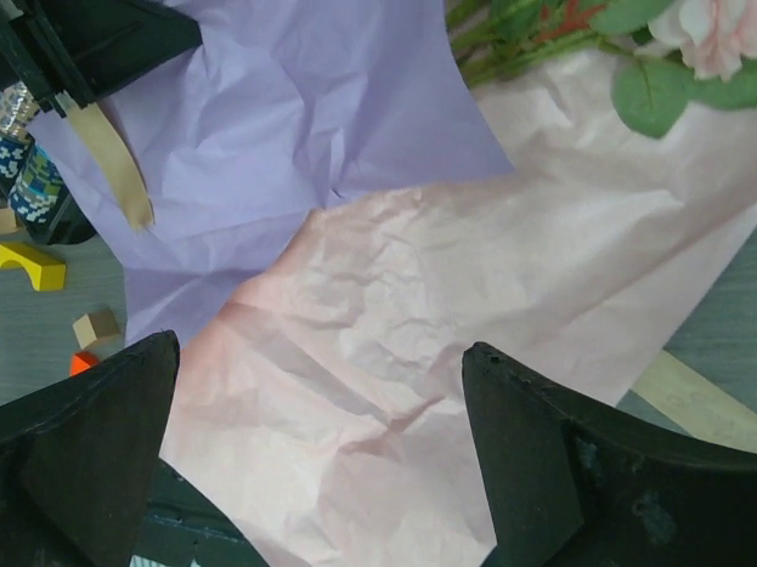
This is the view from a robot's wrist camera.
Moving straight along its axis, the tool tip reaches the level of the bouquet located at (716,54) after 11.7 centimeters.
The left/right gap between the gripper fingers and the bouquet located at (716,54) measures 15.2 centimeters to the right.
